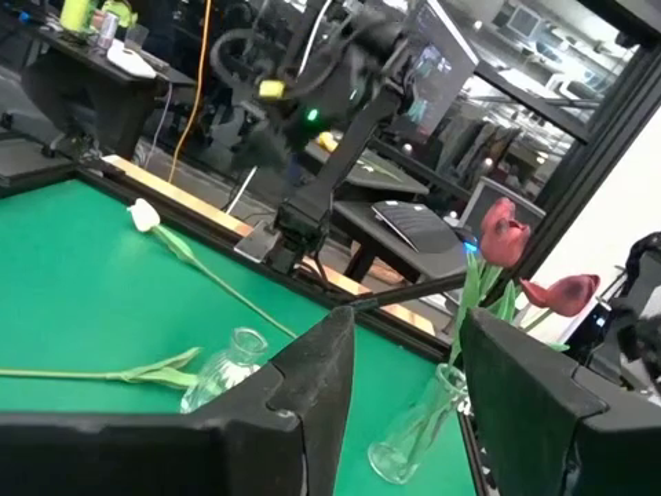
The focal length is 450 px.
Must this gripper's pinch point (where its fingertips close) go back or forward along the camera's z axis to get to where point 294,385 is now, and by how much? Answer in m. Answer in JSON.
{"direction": "back", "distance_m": 0.041}

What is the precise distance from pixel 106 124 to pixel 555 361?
2.743m

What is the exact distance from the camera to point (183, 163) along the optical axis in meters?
3.397

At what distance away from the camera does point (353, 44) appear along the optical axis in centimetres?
49.8

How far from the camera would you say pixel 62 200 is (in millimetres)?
675

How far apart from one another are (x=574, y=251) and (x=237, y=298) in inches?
126.97

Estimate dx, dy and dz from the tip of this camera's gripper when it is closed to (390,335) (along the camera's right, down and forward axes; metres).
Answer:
(0.088, 0.135, 0.677)

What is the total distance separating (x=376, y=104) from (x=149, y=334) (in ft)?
1.581

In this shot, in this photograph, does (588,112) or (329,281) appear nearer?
(329,281)

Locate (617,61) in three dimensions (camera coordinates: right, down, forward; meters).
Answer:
(2.136, -1.391, 3.141)

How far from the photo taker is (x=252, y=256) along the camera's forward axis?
771 millimetres

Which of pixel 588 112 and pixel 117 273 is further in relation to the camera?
pixel 588 112

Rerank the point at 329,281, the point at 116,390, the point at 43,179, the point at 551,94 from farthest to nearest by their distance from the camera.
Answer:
the point at 551,94
the point at 329,281
the point at 43,179
the point at 116,390

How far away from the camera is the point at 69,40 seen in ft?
6.144

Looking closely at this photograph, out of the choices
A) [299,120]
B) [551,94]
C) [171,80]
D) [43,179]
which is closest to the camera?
[299,120]

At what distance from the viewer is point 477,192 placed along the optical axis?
7.643 ft

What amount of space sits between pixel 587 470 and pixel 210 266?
2.287ft

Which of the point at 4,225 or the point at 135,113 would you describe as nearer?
the point at 4,225

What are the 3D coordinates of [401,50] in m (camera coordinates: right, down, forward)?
(0.085, -0.236, 0.529)

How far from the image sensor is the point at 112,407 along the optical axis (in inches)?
16.45

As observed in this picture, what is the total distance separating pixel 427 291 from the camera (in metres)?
0.766

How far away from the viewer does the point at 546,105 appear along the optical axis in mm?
3310

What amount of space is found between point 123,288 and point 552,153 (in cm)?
356.9

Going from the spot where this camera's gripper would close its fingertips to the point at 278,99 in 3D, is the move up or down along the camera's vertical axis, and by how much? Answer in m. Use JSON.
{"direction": "up", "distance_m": 0.194}

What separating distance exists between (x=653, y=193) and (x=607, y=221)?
1.156 feet

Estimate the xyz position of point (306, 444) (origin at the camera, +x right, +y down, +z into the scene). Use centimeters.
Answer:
(-0.3, 2.7, 6.1)

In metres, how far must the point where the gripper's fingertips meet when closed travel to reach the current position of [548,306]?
0.293
